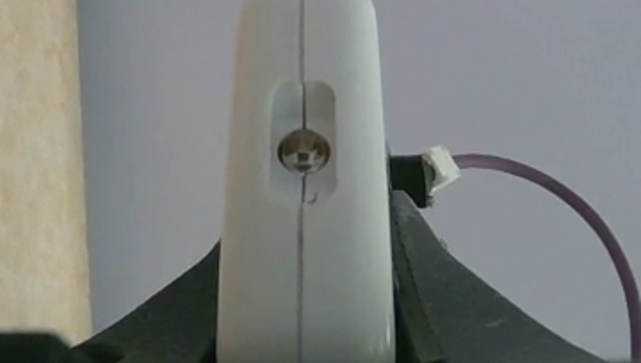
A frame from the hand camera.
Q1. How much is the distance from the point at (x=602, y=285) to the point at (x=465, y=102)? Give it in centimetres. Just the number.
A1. 26.0

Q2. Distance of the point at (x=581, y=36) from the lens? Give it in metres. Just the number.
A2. 0.917

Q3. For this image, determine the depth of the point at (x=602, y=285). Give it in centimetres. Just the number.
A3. 88.2

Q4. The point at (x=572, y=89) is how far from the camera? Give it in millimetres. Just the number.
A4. 910

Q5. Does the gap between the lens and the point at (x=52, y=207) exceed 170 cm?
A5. No.

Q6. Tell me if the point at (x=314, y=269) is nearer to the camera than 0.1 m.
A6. Yes.

